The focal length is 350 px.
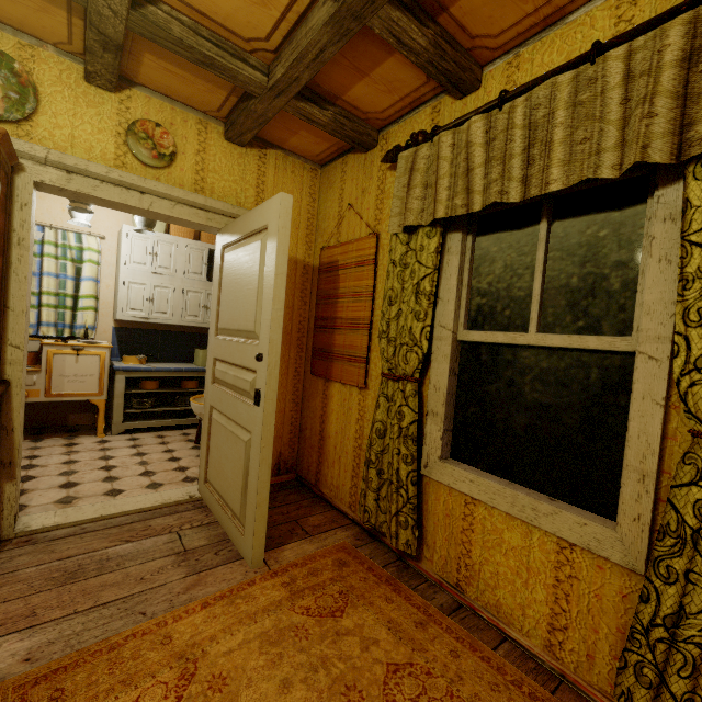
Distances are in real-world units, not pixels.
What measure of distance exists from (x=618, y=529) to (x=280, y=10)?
2.75 metres

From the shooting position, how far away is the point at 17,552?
1.99 meters

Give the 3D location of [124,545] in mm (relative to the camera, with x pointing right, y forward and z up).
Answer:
(-1371, 2125, -1179)

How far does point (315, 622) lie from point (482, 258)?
6.74ft

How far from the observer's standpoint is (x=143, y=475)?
311cm

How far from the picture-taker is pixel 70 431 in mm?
4109

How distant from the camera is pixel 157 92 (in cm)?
240

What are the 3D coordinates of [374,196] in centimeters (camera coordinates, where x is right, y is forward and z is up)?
(18, 261, 115)

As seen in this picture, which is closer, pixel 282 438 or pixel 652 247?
pixel 652 247

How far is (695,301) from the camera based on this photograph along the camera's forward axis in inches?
45.1

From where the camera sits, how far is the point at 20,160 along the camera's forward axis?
1994 mm

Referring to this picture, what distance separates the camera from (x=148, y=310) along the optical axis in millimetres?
4309

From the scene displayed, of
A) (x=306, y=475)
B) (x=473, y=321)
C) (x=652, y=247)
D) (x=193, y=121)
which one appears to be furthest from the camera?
(x=306, y=475)

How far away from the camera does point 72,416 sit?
435 cm

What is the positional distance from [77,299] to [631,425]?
5288 mm

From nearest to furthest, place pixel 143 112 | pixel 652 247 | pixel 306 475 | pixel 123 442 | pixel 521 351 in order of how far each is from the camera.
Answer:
pixel 652 247 → pixel 521 351 → pixel 143 112 → pixel 306 475 → pixel 123 442

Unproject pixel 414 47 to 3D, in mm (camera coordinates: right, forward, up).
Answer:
(309, 1720, 1486)

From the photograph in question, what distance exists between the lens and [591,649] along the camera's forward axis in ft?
4.65

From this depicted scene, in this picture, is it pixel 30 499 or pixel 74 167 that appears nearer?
pixel 74 167

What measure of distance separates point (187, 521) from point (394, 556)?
1.44 meters

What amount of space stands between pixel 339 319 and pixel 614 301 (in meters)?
1.81

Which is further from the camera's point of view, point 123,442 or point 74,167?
point 123,442

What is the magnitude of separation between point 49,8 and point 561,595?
12.3ft
